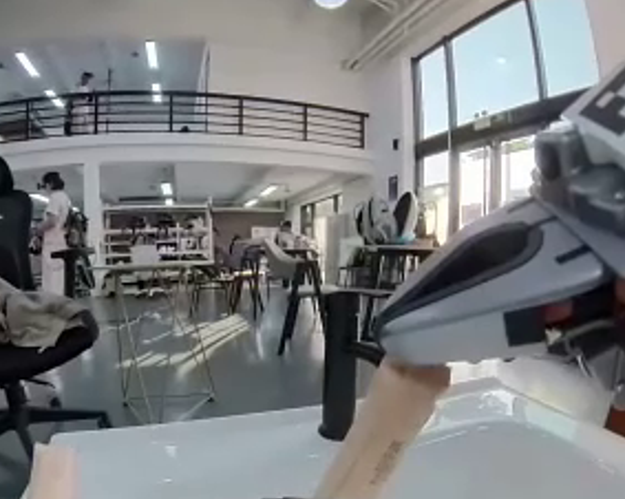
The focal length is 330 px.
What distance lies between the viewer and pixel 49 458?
0.248 metres

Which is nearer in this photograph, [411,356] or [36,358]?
[411,356]

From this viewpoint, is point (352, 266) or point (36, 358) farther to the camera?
point (352, 266)

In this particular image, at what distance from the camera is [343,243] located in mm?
6374

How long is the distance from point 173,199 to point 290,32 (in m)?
3.969

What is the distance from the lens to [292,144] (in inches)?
253.44

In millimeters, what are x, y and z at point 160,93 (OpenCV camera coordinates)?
(-2682, -2956, 5768)

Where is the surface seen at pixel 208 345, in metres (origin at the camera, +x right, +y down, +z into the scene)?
(-0.798, 0.717, 2.401)

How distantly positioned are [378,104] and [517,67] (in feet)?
9.335

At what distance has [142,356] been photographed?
2071mm

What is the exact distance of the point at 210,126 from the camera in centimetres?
606.7

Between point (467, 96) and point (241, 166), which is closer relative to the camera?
point (467, 96)

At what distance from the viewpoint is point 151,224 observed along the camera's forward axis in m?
5.646

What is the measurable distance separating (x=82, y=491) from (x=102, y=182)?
22.131 ft

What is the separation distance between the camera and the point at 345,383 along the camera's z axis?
0.372 m

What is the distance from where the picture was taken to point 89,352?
208.7cm

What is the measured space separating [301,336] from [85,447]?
99.89 inches

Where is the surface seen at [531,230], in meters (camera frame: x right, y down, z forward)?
(0.104, -0.013, 0.150)

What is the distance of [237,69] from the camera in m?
6.128

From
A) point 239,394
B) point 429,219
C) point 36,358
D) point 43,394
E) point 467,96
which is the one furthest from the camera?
point 429,219

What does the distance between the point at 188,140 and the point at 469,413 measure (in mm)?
6272

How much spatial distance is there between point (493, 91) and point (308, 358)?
4810 millimetres

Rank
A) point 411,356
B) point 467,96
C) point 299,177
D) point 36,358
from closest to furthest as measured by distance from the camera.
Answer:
point 411,356 < point 36,358 < point 467,96 < point 299,177
